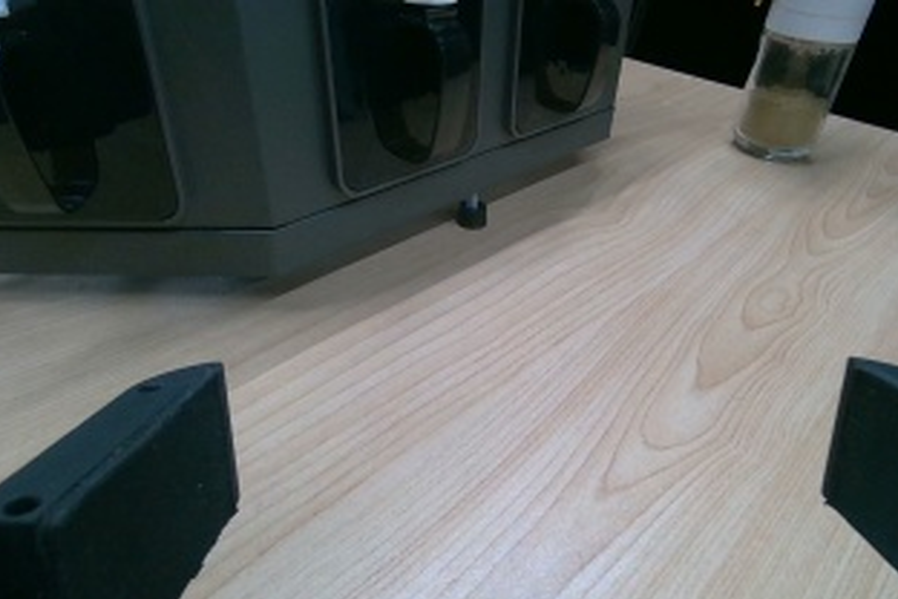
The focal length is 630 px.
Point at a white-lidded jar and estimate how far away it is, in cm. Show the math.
Position in the image: (769, 125)
Opposite edges: (758, 57), (836, 87)
Size in the image = √((836 − 758)² + (87 − 57)²) = 84 px
Physical size ≈ 5.9 cm
Depth = focal length × physical size ÷ size in the image = 630 × 5.9 ÷ 84 = 44.2 cm
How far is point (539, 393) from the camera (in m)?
0.250
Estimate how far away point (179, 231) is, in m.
0.258
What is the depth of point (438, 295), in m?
0.304
